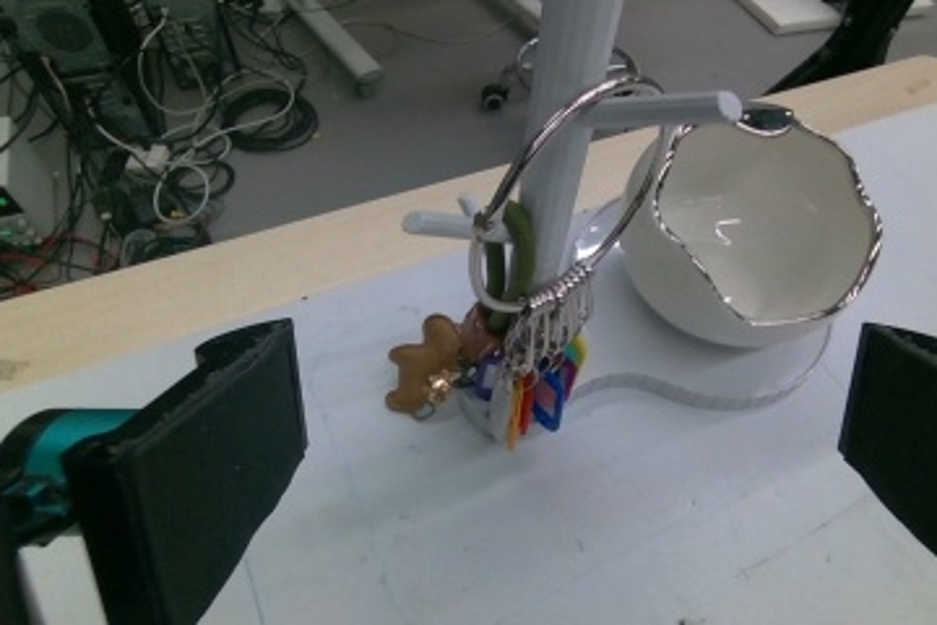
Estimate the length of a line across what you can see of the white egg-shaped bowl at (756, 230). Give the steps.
Actual size ~ 13.1 cm
Opposite edges: (703, 338), (809, 132)
Size in pixels = sqrt((809 - 703)**2 + (338 - 132)**2) = 232 px
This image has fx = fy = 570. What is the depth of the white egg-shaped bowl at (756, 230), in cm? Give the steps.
Depth = focal length * actual size / size in pixels = 570 * 13.1 / 232 = 32.2 cm
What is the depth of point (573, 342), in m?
0.267
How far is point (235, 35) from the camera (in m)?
1.538
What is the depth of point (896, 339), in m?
0.083
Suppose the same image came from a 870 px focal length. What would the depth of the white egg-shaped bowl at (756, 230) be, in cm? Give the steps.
Depth = focal length * actual size / size in pixels = 870 * 13.1 / 232 = 49.1 cm
